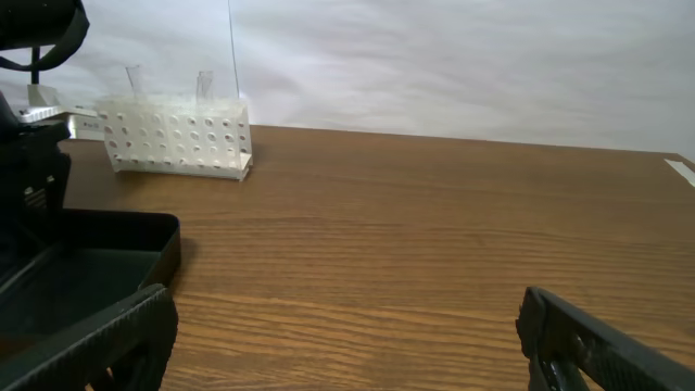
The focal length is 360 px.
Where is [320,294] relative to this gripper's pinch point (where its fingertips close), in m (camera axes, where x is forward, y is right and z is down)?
(0.222, -0.023, 0.056)

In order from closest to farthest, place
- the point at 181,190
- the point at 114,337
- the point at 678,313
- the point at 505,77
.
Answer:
the point at 114,337, the point at 678,313, the point at 181,190, the point at 505,77

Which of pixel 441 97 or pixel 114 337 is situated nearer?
pixel 114 337

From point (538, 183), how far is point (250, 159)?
1.344 feet

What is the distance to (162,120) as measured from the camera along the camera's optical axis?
1.422 feet

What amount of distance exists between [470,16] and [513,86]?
134 mm

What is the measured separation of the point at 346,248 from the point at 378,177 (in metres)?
0.156

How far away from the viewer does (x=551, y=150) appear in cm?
60.5

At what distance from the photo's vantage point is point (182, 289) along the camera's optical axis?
1.044ft

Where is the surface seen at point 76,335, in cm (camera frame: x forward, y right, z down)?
(6.9, -5.3, 2.7)

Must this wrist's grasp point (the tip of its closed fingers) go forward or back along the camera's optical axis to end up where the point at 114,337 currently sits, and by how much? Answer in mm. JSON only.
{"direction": "back", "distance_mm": 23}

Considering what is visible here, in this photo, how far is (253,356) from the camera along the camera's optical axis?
268 millimetres

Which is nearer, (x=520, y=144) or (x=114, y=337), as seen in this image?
(x=114, y=337)

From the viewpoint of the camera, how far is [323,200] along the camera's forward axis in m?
0.446

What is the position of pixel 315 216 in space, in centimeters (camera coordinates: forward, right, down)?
(41.8, -3.5, 2.1)

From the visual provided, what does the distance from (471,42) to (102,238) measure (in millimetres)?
549

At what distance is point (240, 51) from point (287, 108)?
0.114 m

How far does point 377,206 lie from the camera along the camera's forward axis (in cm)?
44.1

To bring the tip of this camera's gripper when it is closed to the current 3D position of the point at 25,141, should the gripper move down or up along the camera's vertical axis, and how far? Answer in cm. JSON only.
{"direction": "up", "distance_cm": 7.4}

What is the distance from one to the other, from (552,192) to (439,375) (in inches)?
13.52

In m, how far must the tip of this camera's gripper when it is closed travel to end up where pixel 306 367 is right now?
0.191

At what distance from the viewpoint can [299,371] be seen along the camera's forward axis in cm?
26.0

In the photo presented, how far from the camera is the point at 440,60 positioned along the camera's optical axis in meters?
0.558

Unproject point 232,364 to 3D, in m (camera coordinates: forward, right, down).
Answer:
(0.262, -0.084, 0.123)

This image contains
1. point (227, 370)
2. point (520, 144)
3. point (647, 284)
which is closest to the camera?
point (227, 370)

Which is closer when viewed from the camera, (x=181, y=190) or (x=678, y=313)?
(x=678, y=313)

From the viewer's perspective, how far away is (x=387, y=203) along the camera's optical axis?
449 mm
